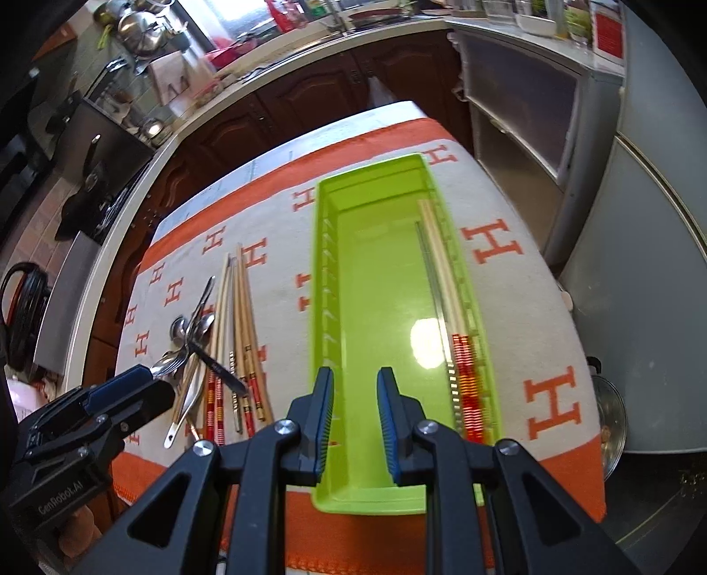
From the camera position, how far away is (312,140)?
429 millimetres

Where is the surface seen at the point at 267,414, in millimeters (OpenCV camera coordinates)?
(-79, 99, 222)

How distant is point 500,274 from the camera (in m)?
0.21

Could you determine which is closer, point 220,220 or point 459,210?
point 459,210

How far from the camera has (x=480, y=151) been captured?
899 millimetres

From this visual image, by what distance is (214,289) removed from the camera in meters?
0.33

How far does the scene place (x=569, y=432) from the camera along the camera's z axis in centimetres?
13.4

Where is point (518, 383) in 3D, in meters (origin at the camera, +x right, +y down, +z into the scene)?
(0.121, 0.058, 0.167)

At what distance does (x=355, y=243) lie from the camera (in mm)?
274

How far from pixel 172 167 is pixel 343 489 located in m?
1.05

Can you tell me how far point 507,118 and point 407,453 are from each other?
0.87 meters

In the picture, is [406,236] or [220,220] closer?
[406,236]

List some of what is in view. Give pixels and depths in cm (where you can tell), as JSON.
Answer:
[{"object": "lime green tray", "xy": [375, 265], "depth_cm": 25.4}, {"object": "table knife", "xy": [220, 368], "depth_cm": 25.6}, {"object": "metal pot", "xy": [611, 415]}, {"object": "grey fridge", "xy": [654, 265]}]

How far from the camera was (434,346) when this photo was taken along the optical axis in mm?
202

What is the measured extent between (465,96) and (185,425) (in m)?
1.18

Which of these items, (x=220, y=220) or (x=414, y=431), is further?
(x=220, y=220)

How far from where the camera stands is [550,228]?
605mm

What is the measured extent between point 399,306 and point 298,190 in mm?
240
